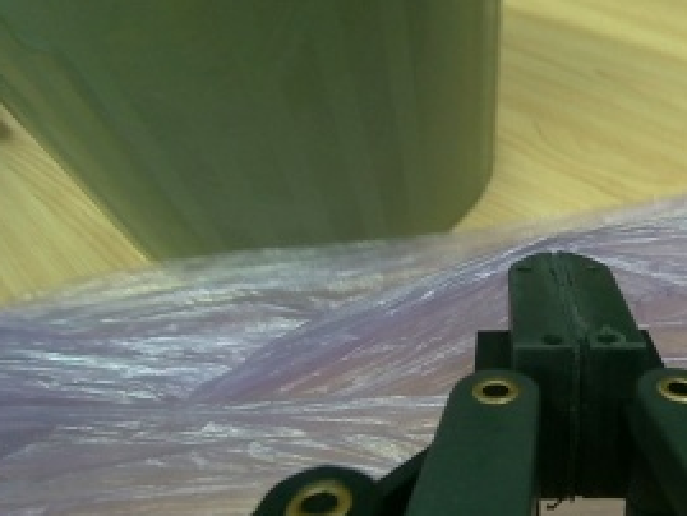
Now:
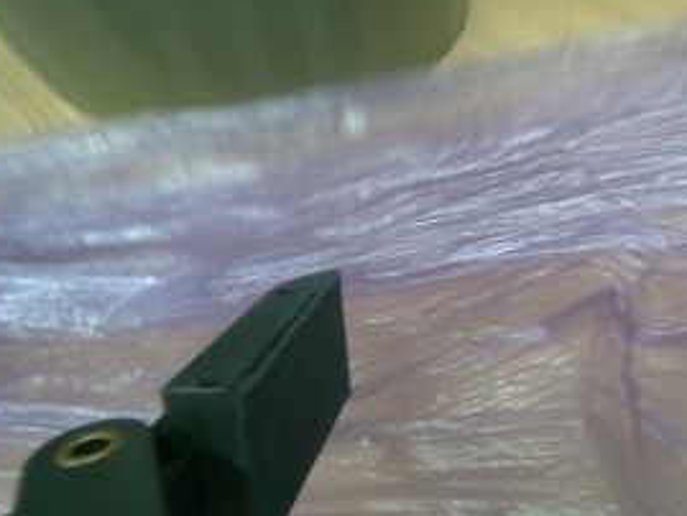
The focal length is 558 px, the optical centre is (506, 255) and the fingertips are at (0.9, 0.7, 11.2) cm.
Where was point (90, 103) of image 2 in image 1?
[169, 257]
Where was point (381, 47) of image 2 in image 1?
[425, 202]
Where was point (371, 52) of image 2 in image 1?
[416, 208]
